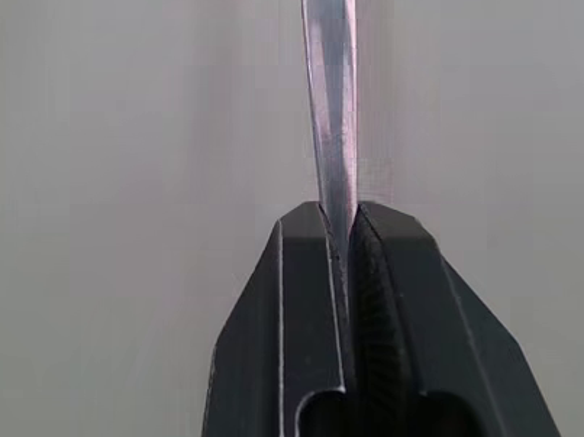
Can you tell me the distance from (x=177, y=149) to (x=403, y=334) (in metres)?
0.074

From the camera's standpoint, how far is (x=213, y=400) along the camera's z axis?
61mm

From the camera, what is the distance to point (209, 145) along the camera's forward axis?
0.122 meters

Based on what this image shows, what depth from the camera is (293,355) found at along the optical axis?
62 millimetres

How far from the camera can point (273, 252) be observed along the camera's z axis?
0.075 meters

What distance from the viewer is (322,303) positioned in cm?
6.8

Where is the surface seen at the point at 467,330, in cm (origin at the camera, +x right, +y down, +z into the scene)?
(2.0, 1.3, 6.6)

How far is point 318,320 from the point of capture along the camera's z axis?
0.065 m

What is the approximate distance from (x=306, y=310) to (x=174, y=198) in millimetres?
60

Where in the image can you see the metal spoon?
(328, 23)

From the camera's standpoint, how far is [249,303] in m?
0.069

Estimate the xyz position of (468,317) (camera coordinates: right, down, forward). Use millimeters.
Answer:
(20, 11, 67)

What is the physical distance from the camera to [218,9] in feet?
0.407
